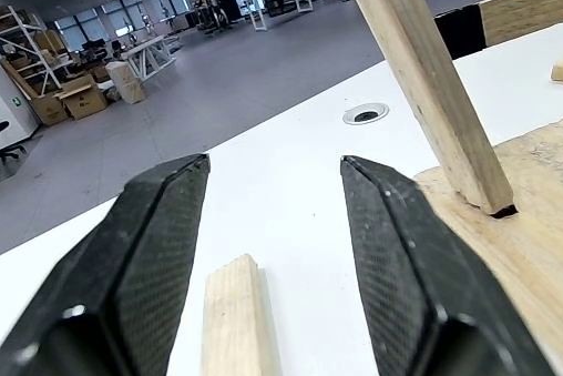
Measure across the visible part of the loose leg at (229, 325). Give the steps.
Actual size ≈ 4.5 cm
Opposite edges: (203, 325), (274, 325)
Size in the image = 274 - 203 = 71 px
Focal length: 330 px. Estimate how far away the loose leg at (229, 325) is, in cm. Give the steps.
Depth = focal length × actual size / size in the image = 330 × 4.5 / 71 = 20.9 cm
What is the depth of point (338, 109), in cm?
47.4
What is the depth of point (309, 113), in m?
0.490
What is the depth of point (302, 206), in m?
0.311
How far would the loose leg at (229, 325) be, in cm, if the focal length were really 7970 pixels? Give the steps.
Depth = focal length × actual size / size in the image = 7970 × 4.5 / 71 = 505.1 cm
